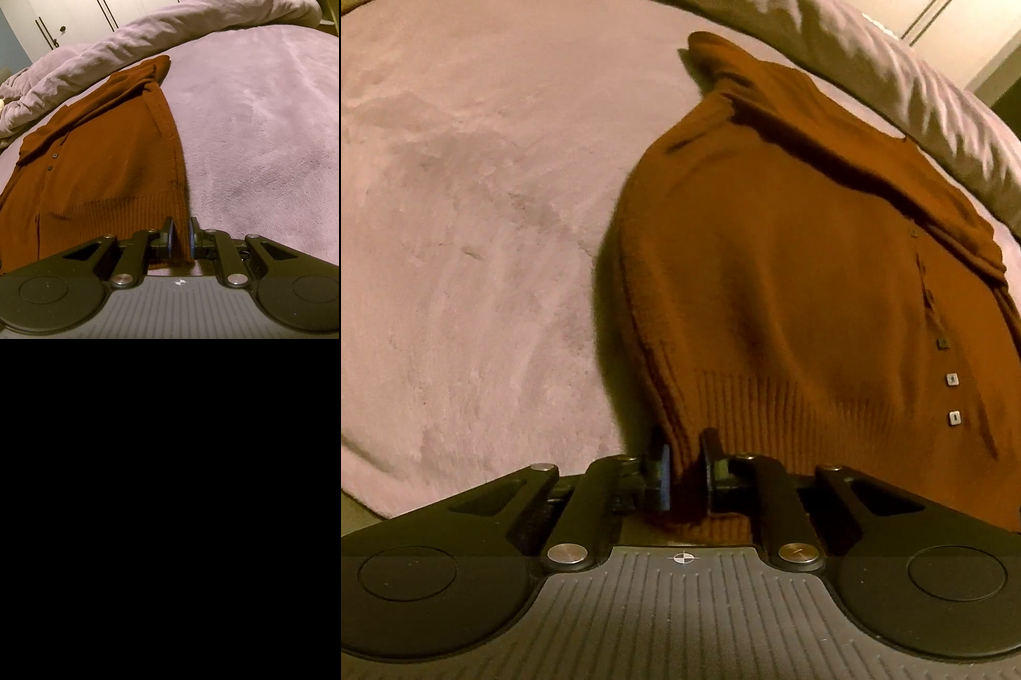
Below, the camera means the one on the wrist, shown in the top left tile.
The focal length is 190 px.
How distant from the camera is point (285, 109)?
0.172 meters

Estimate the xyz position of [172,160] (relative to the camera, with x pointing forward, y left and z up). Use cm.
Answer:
(18.4, -0.3, 0.8)

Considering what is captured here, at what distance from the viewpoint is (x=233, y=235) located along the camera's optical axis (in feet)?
0.436

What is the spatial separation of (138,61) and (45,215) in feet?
1.803

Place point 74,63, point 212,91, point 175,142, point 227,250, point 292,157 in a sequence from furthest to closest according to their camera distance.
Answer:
1. point 74,63
2. point 212,91
3. point 175,142
4. point 292,157
5. point 227,250

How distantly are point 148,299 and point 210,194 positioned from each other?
4.67 inches

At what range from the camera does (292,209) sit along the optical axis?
12.2 centimetres

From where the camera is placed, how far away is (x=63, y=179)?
9.31 inches

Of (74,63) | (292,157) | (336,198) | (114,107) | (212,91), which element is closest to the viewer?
(336,198)

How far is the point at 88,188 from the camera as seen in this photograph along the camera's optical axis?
203 mm

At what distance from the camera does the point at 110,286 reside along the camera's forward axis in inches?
2.07

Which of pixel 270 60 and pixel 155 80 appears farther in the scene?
pixel 155 80

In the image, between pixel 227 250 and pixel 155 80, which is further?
pixel 155 80

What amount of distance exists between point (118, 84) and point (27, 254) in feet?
1.113

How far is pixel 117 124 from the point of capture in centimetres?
28.1

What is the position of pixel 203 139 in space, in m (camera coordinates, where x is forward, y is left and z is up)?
(0.194, -0.035, 0.031)

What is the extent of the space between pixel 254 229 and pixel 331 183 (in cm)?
7.5

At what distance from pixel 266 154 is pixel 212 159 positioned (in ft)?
0.162

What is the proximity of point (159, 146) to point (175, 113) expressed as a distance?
67 millimetres

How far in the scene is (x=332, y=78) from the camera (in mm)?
173

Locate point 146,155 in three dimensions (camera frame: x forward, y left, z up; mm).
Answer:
(207, 25, 15)

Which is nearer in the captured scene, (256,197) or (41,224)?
(256,197)

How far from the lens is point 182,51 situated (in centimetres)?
45.3
